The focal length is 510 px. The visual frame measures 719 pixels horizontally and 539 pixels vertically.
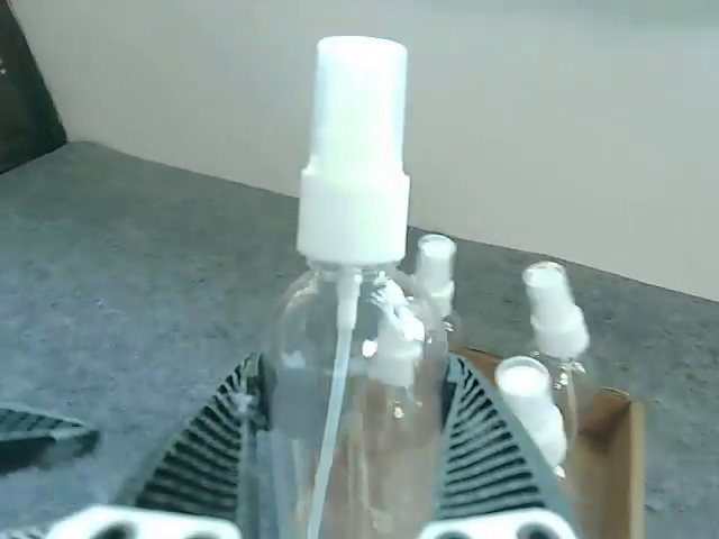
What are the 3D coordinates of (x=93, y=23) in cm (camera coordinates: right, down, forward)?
(-29.3, -26.0, 53.3)

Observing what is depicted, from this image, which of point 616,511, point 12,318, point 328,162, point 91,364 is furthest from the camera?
point 12,318

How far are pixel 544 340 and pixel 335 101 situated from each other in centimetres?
17.5

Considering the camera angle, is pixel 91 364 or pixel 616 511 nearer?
pixel 616 511

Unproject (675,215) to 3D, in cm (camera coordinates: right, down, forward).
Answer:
(22.9, -4.2, 38.5)

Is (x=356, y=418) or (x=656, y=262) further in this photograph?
(x=656, y=262)

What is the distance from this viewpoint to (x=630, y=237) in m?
0.41

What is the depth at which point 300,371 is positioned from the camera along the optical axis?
4.20 inches

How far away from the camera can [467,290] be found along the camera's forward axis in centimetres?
42.0

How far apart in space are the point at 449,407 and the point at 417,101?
1.176ft

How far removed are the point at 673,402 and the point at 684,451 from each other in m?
0.04

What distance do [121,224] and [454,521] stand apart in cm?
51.0

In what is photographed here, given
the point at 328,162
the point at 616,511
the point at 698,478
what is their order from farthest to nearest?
1. the point at 698,478
2. the point at 616,511
3. the point at 328,162

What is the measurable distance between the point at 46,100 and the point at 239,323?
45.1 centimetres

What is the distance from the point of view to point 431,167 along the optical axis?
0.45m

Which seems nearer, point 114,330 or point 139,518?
point 139,518

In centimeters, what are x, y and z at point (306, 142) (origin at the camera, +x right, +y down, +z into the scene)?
(-6.5, -12.6, 49.8)

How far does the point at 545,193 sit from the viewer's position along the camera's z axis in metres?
0.42

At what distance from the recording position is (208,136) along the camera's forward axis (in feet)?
1.81

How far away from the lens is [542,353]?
9.52 inches

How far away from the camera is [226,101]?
514 millimetres

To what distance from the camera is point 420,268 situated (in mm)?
246

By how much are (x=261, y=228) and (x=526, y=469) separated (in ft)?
1.44
